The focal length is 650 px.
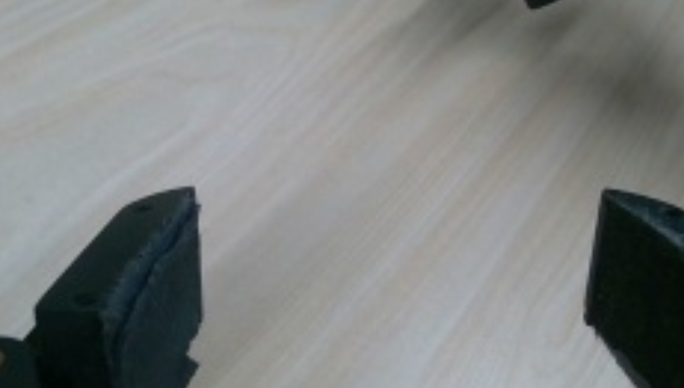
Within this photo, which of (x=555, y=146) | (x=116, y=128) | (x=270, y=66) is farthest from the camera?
(x=555, y=146)

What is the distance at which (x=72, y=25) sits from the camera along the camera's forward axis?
9.54 inches

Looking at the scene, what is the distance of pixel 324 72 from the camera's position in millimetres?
274

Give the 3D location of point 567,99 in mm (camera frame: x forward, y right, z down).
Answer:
(319, 112, -47)

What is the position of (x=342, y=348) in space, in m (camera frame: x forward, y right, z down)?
(0.218, 0.000, 0.052)

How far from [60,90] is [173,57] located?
0.04 meters

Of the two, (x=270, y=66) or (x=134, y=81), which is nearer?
(x=134, y=81)

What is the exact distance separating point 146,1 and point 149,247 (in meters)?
0.21

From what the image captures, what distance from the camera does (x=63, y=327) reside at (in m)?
0.07

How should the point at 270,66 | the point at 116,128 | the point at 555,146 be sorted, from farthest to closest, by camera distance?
the point at 555,146 > the point at 270,66 > the point at 116,128

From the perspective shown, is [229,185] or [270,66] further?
[270,66]

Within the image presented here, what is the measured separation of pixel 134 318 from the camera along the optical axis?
0.236 ft

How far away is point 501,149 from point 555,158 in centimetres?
2.8

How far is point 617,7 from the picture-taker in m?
0.37

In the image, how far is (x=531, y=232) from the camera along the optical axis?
270 mm

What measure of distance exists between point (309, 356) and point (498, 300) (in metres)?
0.08

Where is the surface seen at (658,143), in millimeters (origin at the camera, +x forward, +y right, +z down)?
(327, 162, -26)

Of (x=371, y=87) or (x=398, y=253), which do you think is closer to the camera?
(x=398, y=253)

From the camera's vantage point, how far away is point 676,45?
375 millimetres

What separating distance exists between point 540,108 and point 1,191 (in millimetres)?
233

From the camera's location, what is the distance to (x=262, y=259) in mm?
224

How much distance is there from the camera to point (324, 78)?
10.71 inches

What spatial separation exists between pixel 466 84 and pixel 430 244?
90mm
